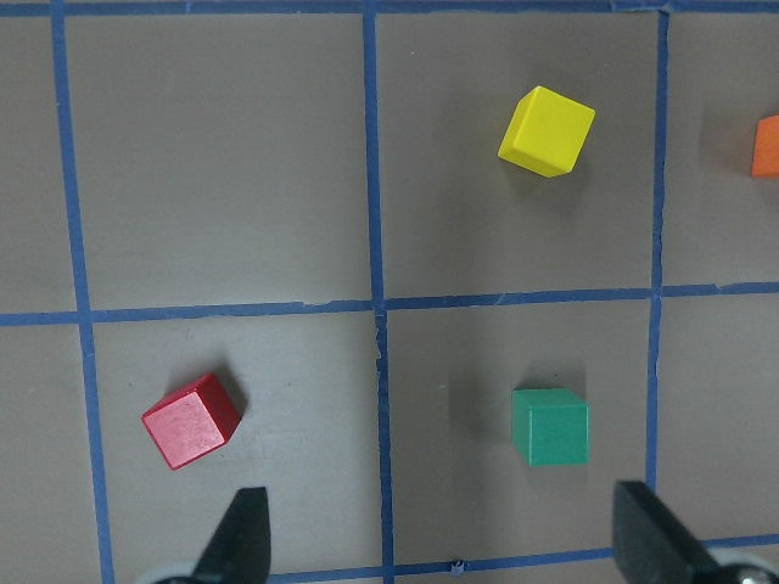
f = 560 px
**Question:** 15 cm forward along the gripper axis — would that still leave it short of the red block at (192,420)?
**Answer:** yep

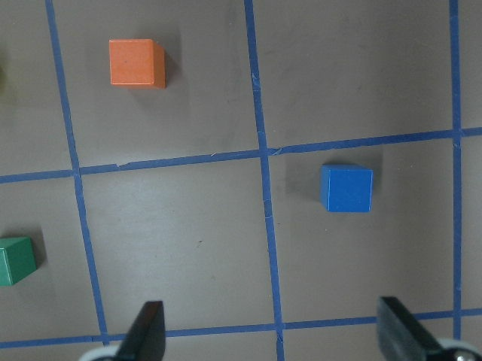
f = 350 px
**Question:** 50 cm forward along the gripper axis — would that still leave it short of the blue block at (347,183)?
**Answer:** nope

